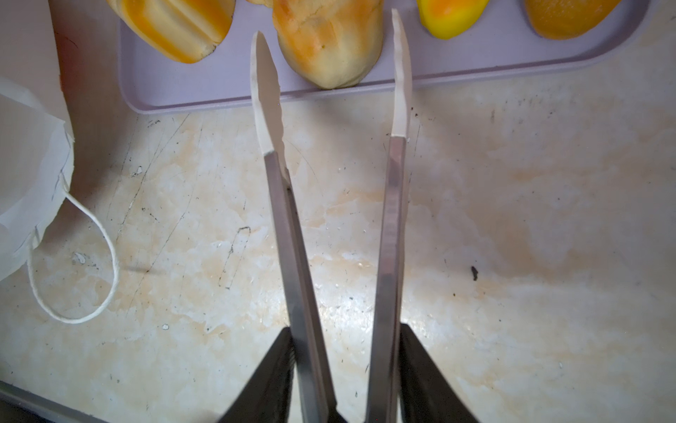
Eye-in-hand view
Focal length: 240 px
Q: So how far away from us is the spot at column 554, row 90 in this picture? Use a full sentence.
A: Measured from the camera, the spot at column 554, row 90 is 147 mm away.
Q: Tell me how far into the scene the spot at column 131, row 354 sits, measured from the camera. Use a full sentence.
A: From the lens, the spot at column 131, row 354 is about 235 mm away.
Q: How much distance separates the camera from the roll located at column 329, row 44? Use a full sentence.
A: In camera coordinates, the roll located at column 329, row 44 has a depth of 138 mm.
Q: Which is the more distant of the spot at column 206, row 246 and the spot at column 444, row 44? Use a full sentence.
A: Of the spot at column 206, row 246 and the spot at column 444, row 44, the camera is farther from the spot at column 206, row 246.
